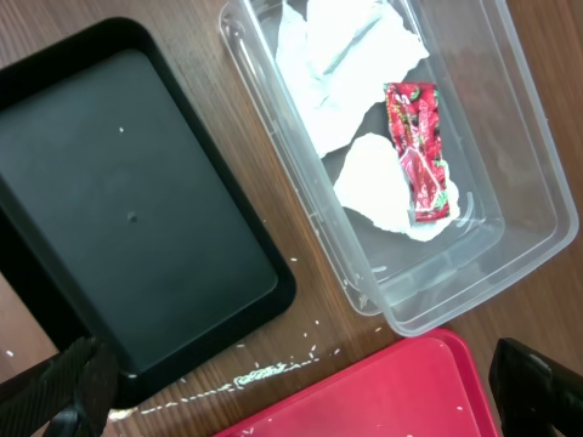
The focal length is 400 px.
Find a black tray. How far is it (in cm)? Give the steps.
Position in the image: (66, 152)
Edge pixels: (13, 65), (199, 363)
Span in pixels = √((199 − 13)² + (363 − 65)²) = 351 px
Physical span ≈ 28.3 cm
Distance from the camera = focal length × physical span / span in pixels = 400 × 28.3 / 351 = 32.3 cm
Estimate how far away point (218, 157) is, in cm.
35.4
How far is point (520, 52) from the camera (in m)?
0.308
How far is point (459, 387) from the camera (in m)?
0.427
